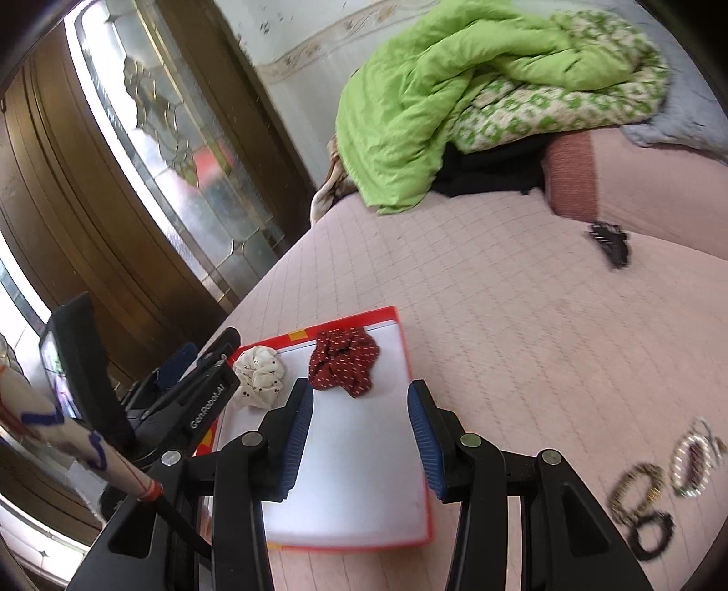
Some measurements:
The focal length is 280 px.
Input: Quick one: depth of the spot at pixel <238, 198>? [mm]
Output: It's roughly 836 millimeters from the lens.
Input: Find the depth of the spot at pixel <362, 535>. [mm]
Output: 187 millimeters or so.
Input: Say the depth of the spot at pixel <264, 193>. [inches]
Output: Maybe 35.5 inches.
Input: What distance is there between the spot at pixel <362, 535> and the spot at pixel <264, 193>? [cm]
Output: Around 101.3 centimeters.
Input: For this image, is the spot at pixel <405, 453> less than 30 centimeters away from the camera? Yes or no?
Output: yes
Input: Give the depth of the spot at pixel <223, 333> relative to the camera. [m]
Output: It's 0.200 meters away.
